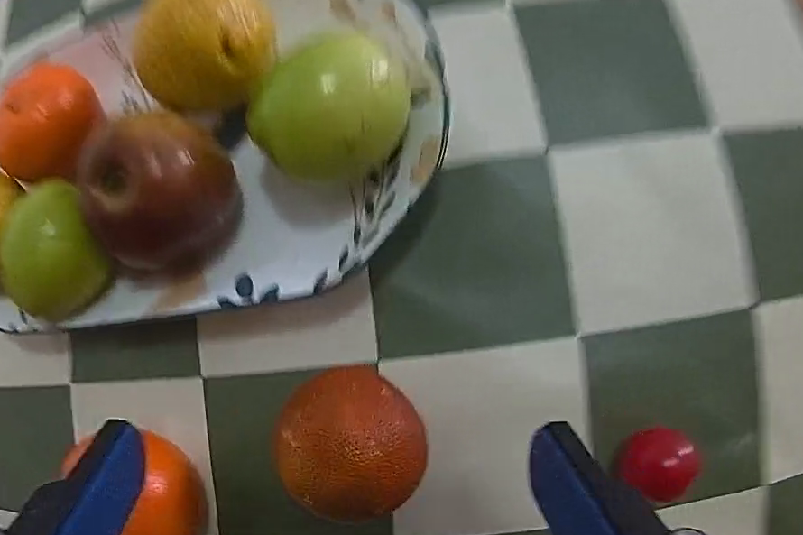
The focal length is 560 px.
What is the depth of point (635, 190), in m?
0.198
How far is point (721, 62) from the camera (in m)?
0.192
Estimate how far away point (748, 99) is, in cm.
18.6
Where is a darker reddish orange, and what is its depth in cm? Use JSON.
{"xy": [350, 442], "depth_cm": 16.8}
